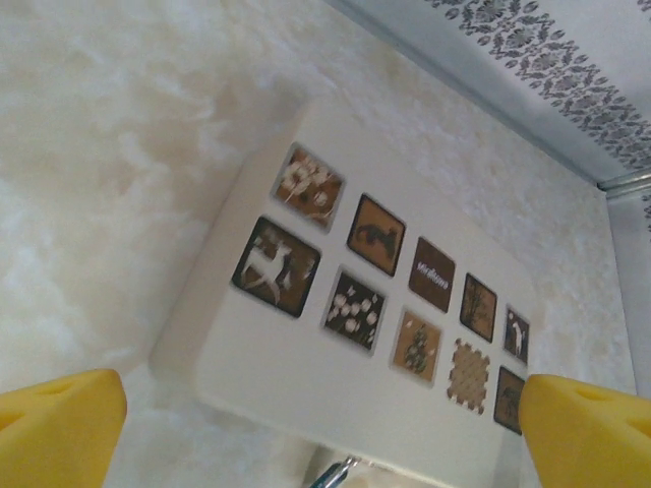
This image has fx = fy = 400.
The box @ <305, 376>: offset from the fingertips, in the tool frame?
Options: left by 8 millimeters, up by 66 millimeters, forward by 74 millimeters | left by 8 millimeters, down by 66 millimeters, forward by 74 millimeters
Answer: left by 8 millimeters, down by 66 millimeters, forward by 74 millimeters
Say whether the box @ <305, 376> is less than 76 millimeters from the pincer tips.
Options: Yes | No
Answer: No
